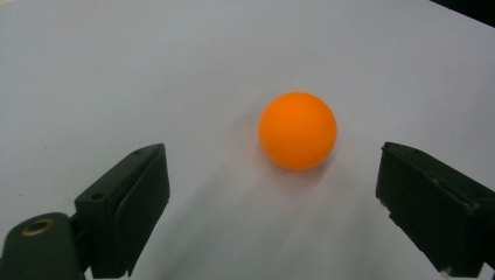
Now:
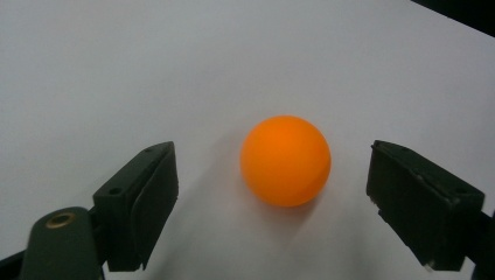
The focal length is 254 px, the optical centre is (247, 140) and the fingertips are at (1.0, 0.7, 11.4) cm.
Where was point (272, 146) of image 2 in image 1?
[286, 118]
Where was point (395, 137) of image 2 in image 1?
[396, 117]
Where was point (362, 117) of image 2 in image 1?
[365, 99]
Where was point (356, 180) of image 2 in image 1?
[360, 152]
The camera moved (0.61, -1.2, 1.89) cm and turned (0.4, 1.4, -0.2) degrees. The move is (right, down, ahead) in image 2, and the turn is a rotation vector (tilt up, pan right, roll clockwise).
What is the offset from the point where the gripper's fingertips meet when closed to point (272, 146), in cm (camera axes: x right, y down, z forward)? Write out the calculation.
Match in image 1: (286, 118)
Lens distortion: small
Corrected for the turn = (286, 118) rotated by (-0.4, -1.4, 0.2) degrees = (280, 120)
Disparity in y = 120 - 146 = -26 px
Pixels from centre = 120 - 140 = -20 px
Depth = (focal length × move down - pixels from centre × move ahead) / disparity = (254 × (-1.2) - (-20) × 1.89) / (-26) = (-304.8 - (-37.8)) / (-26) = -267 / (-26) = 10.3 cm
Right of the camera = (x - centre x) × depth / focal length = (272 - 247) × 10.3 / 254 = 1.0 cm
Down from the camera = (y - centre y) × depth / focal length = (146 - 140) × 10.3 / 254 = 0.2 cm
Offset = (right, down, depth) - fingertips = (1.0, 0.2, 10.3) - (1.0, 0.7, 11.4) = (0.0, -0.5, -1.1) cm
Is that point where the fingertips would close? yes
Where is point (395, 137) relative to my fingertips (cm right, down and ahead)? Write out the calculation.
Match in image 1: (396, 117)
Lens distortion: small
Corrected for the turn = (396, 117) rotated by (-0.4, -1.4, 0.2) degrees = (388, 120)
Disparity in y = 120 - 137 = -17 px
Pixels from centre = 120 - 140 = -20 px
Depth = (focal length × move down - pixels from centre × move ahead) / disparity = (254 × (-1.2) - (-20) × 1.89) / (-17) = (-304.8 - (-37.8)) / (-17) = -267 / (-17) = 15.7 cm
Right of the camera = (x - centre x) × depth / focal length = (395 - 247) × 15.7 / 254 = 9.1 cm
Down from the camera = (y - centre y) × depth / focal length = (137 - 140) × 15.7 / 254 = -0.2 cm
Offset = (right, down, depth) - fingertips = (9.1, -0.2, 15.7) - (1.0, 0.7, 11.4) = (8.1, -0.9, 4.3) cm
Is that point where the fingertips would close? no
